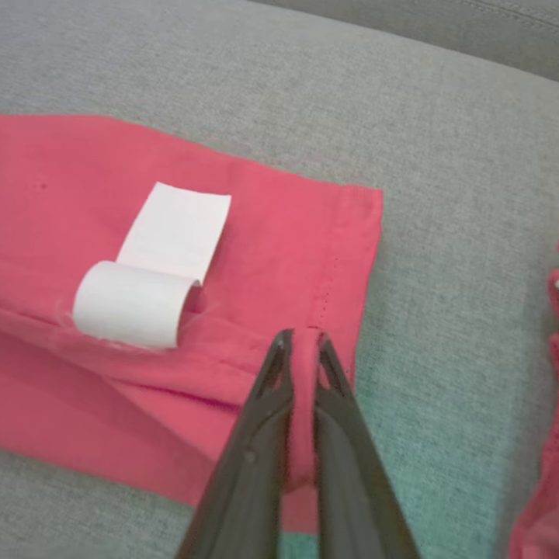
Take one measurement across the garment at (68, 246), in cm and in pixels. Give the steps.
True size: about 13.1 cm
Edge pixels: (13, 450), (104, 118)
Size in pixels = sqrt((104 - 13)^2 + (450 - 118)^2) = 344 px
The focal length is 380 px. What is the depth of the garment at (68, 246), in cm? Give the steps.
Depth = focal length * true size / size in pixels = 380 * 13.1 / 344 = 14.5 cm
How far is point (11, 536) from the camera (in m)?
0.12
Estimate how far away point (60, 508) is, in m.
0.12
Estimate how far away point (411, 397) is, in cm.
13.6
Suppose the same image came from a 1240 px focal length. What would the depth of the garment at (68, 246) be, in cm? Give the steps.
Depth = focal length * true size / size in pixels = 1240 * 13.1 / 344 = 47.2 cm
